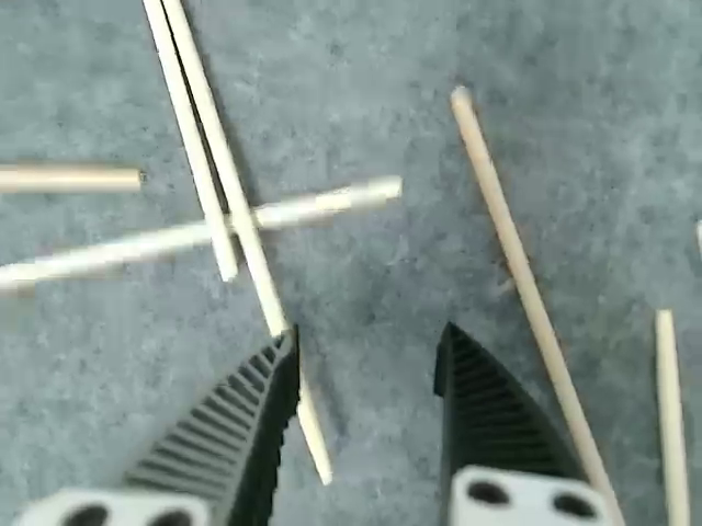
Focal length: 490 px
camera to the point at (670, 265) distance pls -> 0.167 meters.
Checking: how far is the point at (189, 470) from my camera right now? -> 0.082 meters.
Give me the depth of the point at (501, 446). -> 0.087 meters.
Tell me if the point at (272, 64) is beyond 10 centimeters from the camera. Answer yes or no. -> Yes.
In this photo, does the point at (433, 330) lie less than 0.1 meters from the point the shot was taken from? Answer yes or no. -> No.
